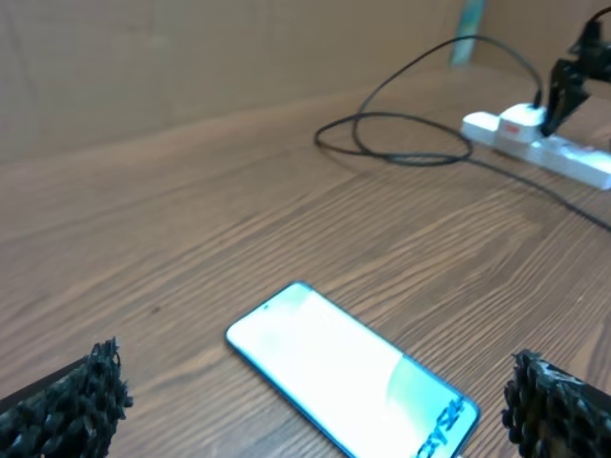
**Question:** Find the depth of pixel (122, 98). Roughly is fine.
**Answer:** approximately 53 cm

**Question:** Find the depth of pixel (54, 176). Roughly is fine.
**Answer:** approximately 47 cm

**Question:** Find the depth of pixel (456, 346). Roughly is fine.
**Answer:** approximately 29 cm

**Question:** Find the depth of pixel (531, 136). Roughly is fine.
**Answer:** approximately 51 cm

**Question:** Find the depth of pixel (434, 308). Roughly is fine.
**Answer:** approximately 32 cm

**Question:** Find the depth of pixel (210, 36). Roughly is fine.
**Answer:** approximately 57 cm

